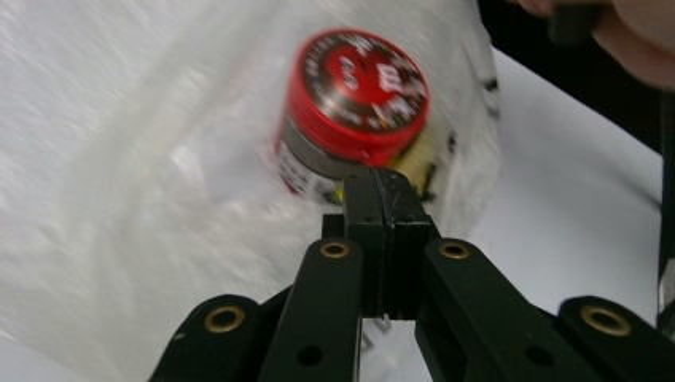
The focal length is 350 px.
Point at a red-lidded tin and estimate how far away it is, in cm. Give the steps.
Location: (357, 102)
Opposite edges: (287, 103), (420, 129)
Size in the image = √((420 − 287)² + (129 − 103)²) = 136 px
Physical size ≈ 5.9 cm
Distance = focal length × physical size / size in the image = 350 × 5.9 / 136 = 15.2 cm
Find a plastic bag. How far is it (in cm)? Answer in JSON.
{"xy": [155, 222], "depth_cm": 17.5}
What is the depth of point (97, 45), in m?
0.209
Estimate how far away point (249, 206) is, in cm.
18.8
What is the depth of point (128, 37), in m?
0.216
